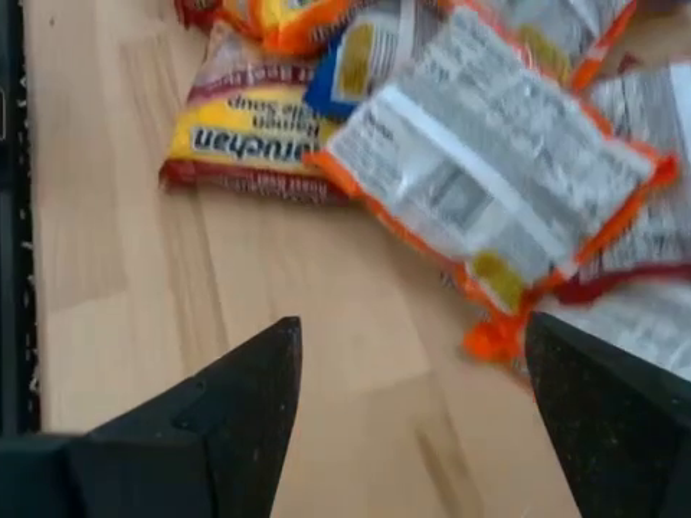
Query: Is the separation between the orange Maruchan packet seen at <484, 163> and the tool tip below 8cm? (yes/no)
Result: No
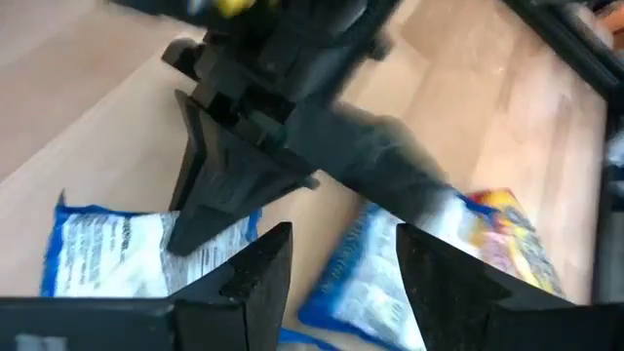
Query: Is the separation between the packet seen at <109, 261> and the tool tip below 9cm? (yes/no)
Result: No
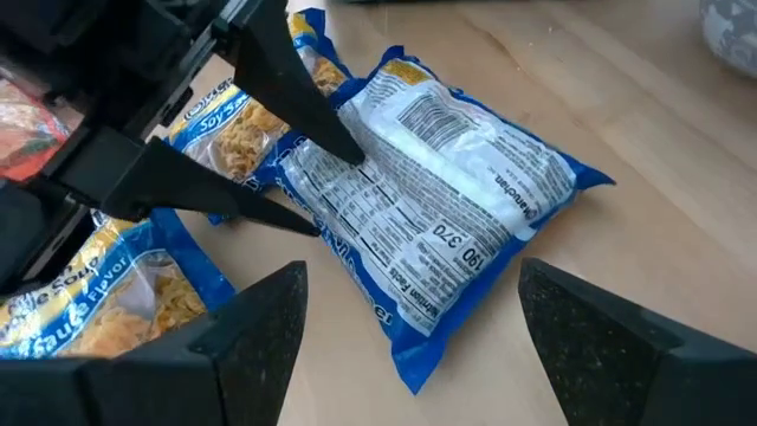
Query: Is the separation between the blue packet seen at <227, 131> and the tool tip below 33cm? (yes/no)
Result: Yes
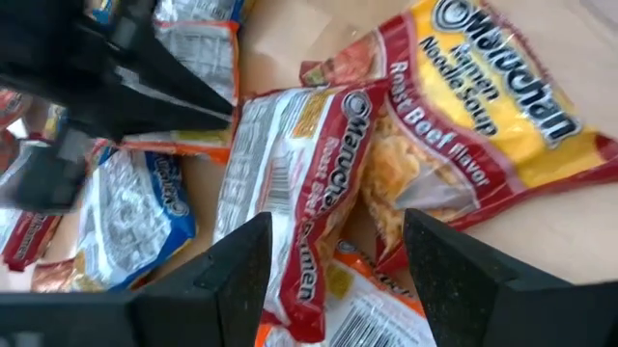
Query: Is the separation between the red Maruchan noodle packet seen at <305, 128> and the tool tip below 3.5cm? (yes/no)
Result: No
